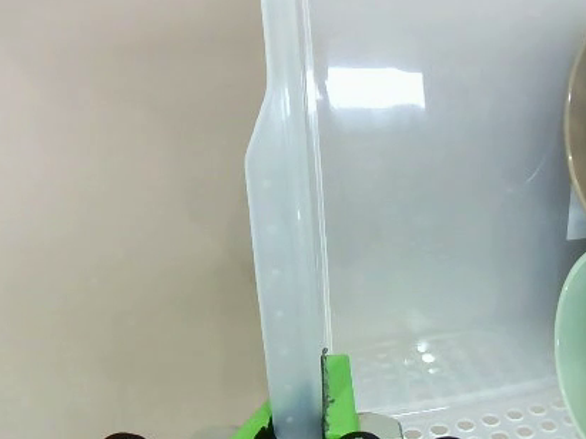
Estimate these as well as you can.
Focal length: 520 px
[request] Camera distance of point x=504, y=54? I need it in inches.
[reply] 7.8
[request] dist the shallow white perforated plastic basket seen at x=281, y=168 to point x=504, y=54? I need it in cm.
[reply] 14.0
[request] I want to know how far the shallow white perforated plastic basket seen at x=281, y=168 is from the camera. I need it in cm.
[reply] 11.0
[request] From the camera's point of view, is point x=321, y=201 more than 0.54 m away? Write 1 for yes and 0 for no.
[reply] 0
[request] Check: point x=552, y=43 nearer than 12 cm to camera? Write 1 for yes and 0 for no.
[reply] 0
